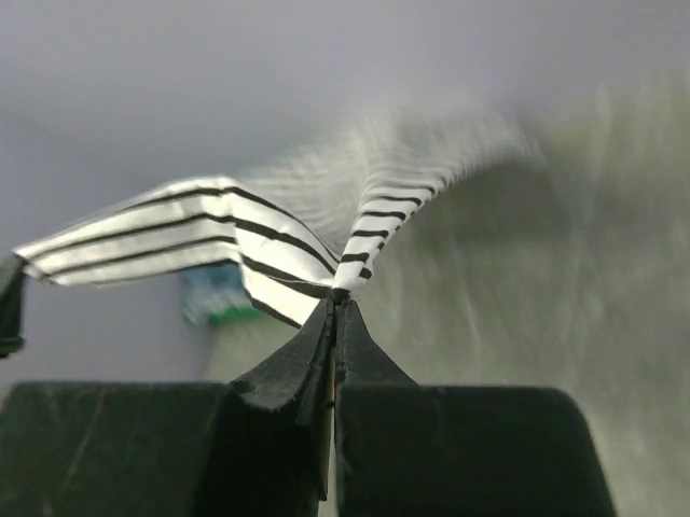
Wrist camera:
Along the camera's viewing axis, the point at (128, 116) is 71.3 centimeters out.
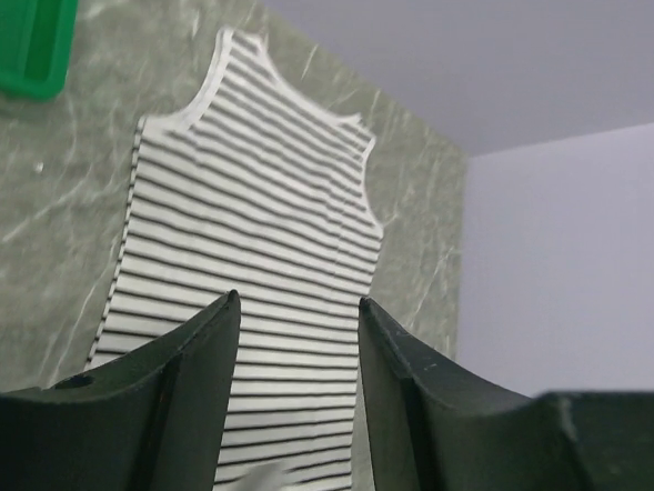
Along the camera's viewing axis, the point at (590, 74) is 65.0 centimeters out.
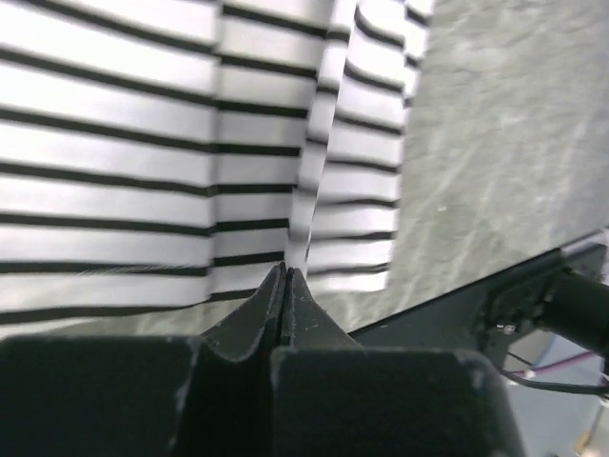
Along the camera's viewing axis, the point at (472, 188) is 27.0 centimeters out.
